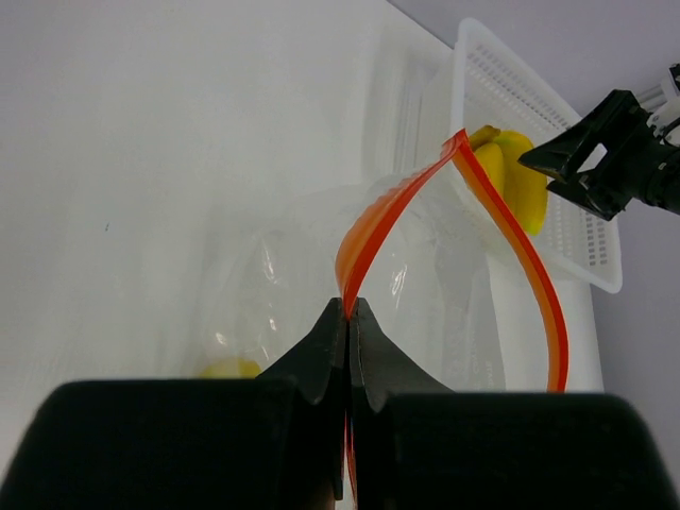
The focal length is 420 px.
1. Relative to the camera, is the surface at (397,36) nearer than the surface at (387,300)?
no
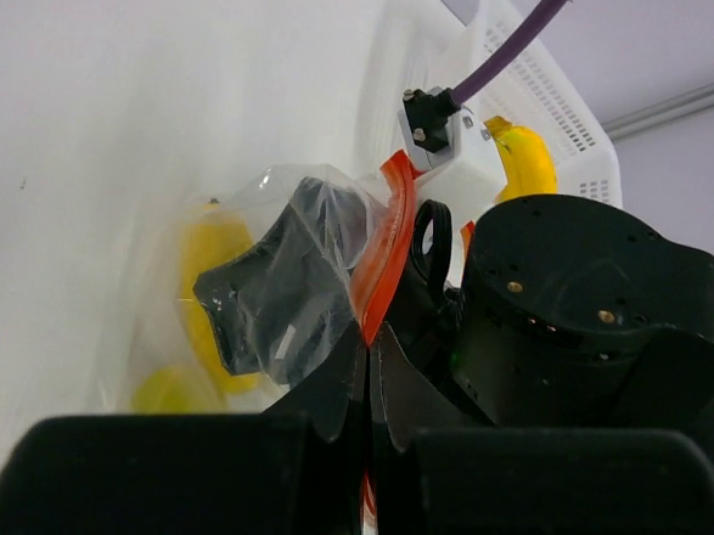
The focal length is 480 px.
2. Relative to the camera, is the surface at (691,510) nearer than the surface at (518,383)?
yes
